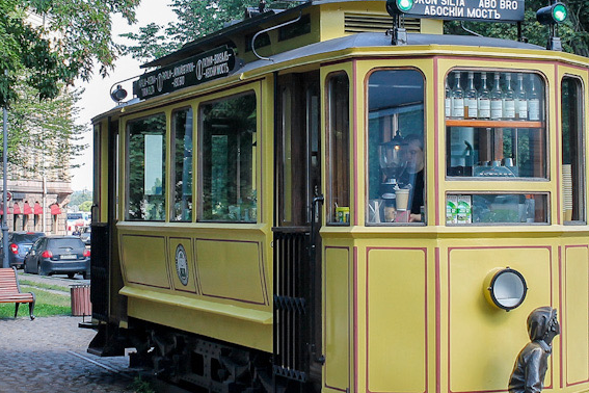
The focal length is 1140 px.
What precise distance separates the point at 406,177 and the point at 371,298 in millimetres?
831

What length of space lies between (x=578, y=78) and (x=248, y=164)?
2576 mm

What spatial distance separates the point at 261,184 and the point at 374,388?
6.38 ft

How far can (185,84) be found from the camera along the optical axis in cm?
1010

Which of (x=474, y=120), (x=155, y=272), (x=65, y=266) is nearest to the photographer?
(x=474, y=120)

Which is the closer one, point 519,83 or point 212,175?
point 519,83

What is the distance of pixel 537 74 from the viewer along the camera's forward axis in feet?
25.3

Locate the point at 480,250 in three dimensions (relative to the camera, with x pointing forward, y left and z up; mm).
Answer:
(7370, -1199, -344)

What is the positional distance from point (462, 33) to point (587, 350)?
134 inches

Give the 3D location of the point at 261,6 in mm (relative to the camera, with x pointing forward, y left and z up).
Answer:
(10365, 305, 1734)

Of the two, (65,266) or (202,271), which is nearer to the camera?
(202,271)

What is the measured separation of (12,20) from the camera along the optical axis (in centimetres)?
1256

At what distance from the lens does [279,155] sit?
8367 mm

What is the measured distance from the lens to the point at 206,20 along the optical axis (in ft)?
128

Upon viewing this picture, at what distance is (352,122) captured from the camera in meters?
7.58

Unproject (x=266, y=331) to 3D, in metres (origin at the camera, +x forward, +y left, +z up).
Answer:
(8.61, 0.21, -1.00)

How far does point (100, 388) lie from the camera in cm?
1235

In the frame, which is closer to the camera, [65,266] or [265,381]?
[265,381]

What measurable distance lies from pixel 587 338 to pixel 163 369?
5097 mm

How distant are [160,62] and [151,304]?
7.92 feet

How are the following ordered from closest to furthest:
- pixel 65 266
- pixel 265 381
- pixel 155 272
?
pixel 265 381, pixel 155 272, pixel 65 266

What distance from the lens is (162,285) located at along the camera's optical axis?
429 inches

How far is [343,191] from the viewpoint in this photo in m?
7.72
